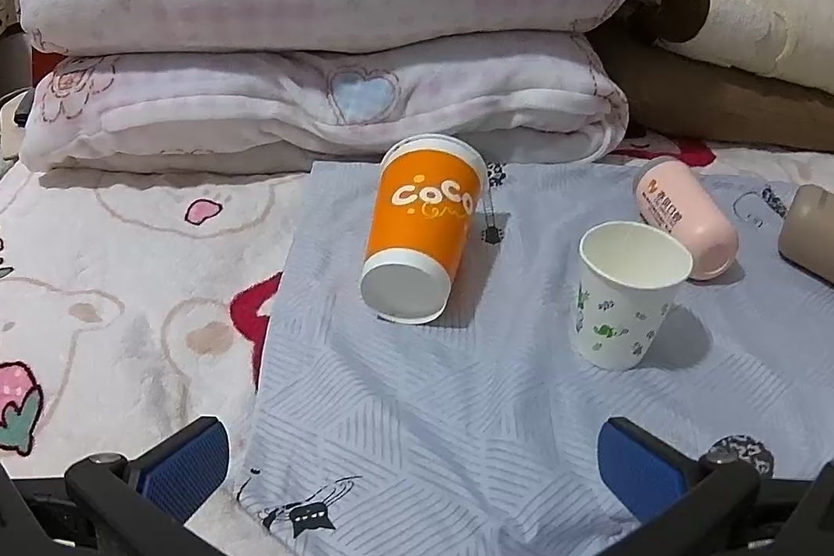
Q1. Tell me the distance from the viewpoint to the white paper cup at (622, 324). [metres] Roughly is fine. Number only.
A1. 0.34

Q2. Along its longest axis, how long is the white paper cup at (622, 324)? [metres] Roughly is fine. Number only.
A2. 0.10

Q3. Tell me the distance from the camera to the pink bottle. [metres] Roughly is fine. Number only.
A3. 0.44

